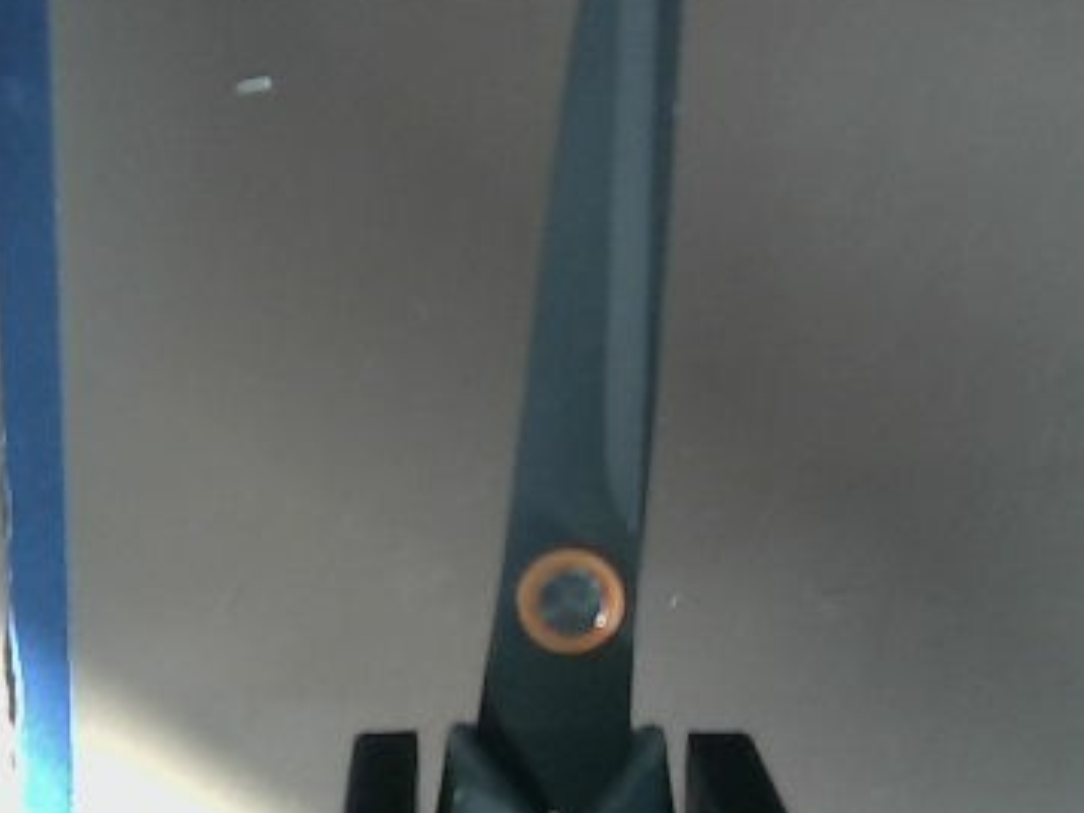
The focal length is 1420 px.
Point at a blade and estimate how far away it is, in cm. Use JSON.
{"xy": [558, 662], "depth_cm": 13.8}
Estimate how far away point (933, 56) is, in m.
0.205
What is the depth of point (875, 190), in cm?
21.0
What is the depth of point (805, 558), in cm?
22.5
